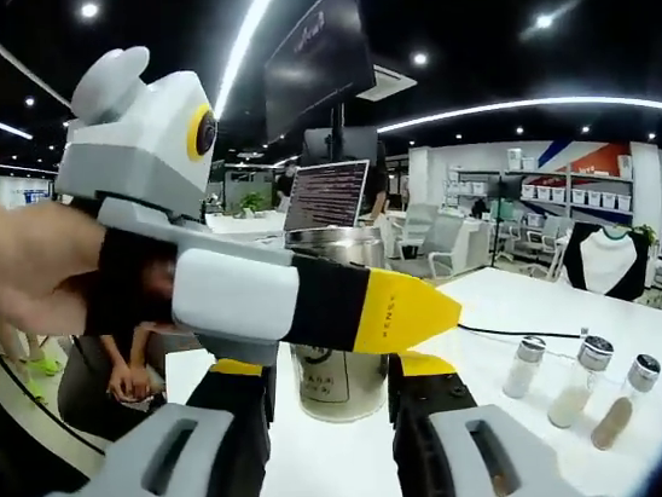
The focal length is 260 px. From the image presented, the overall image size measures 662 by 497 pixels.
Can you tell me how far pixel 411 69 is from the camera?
2468 mm

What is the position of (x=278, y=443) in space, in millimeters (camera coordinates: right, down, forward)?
(-60, 226, 226)

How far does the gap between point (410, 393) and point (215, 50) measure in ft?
11.301

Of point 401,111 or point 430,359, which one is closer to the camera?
point 430,359

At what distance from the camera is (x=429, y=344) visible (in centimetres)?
44.6

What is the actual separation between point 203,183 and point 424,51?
3.331 meters

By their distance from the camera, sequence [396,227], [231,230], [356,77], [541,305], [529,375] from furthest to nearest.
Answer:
1. [396,227]
2. [231,230]
3. [541,305]
4. [356,77]
5. [529,375]

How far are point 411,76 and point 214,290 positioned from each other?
3.419 m

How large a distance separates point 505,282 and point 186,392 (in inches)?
38.78

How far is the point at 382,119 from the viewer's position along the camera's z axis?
457.9 centimetres

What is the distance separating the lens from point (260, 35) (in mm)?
1970

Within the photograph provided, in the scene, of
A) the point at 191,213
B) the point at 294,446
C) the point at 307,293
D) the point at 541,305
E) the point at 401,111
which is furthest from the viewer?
the point at 401,111

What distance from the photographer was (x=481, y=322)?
0.510 m

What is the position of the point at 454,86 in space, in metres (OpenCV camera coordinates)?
(1.873, -2.415, 2.918)

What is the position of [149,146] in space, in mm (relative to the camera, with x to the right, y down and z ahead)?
(-63, -34, 66)

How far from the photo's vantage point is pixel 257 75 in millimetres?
2865

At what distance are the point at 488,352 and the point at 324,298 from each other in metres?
0.481

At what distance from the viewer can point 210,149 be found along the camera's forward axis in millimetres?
116

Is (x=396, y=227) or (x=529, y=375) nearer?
(x=529, y=375)

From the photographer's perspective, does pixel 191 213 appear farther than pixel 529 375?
No

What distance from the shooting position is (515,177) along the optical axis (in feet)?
9.627

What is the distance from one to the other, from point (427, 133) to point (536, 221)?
10.920ft

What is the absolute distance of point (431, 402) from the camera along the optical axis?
0.063 m
